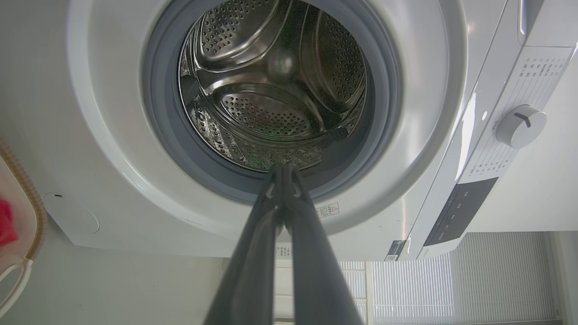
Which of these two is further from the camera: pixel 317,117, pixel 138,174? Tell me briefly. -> Probably pixel 317,117.
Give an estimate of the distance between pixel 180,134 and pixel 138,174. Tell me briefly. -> 10.3cm
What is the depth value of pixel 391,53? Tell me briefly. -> Somewhere near 26.4cm.
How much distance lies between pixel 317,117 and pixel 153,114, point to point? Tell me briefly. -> Around 50.3cm.
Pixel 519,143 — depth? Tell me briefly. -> About 29.2cm from the camera.
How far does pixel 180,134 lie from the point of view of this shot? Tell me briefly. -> Approximately 35.5cm.
